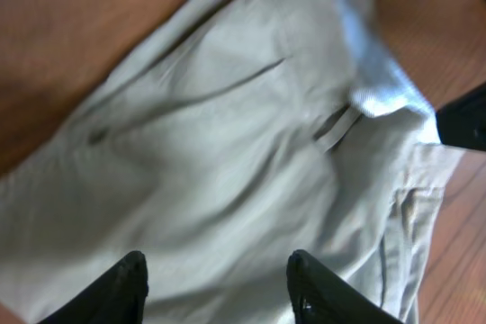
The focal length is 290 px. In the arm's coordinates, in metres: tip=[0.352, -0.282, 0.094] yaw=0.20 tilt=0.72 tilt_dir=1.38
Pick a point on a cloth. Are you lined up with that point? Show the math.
Cloth: at (217, 166)
Going straight down, the gripper lands at: (166, 243)
Error right in the picture ≈ 0.034 m
Error up in the picture ≈ 0.052 m
Picture right, in the arm's axes = (cos(yaw), sin(yaw)) = (cos(0.20), sin(0.20)) = (0.980, 0.199)
Picture up, in the arm's axes = (-sin(yaw), cos(yaw)) = (-0.199, 0.980)
Move = error right * picture right + error up * picture up = 0.034 * (0.980, 0.199) + 0.052 * (-0.199, 0.980) = (0.023, 0.058) m
Target = tip + move = (0.352, -0.282) + (0.023, 0.058) = (0.375, -0.224) m
Distance to move = sqrt(0.023^2 + 0.058^2) = 0.062 m
Lined up (within 0.02 m)? 0.062 >= 0.02, so no
